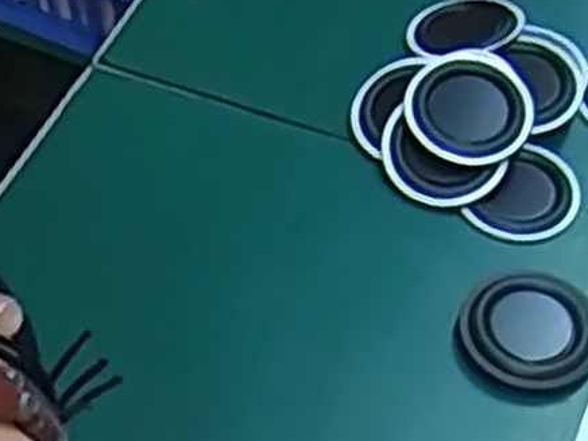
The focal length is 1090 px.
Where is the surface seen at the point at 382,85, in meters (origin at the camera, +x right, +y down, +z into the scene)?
(0.028, -0.042, 0.350)

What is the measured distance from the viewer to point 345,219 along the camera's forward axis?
13.10 inches

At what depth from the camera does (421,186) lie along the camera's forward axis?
0.33m

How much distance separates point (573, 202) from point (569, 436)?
0.258 ft

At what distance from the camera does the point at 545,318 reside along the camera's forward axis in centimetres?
29.4

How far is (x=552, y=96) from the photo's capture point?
34.1 cm

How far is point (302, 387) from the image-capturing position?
303 millimetres

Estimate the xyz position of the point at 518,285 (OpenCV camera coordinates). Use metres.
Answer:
(0.064, 0.018, 0.304)

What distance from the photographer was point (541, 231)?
0.32m

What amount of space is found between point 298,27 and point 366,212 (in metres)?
0.45

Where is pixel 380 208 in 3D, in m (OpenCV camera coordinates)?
(0.027, -0.004, 0.330)

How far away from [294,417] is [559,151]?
12.0cm

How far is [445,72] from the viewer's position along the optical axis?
0.34m

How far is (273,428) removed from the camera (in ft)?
0.97

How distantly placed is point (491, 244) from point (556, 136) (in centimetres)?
4.5

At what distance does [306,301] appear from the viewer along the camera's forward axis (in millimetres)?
321
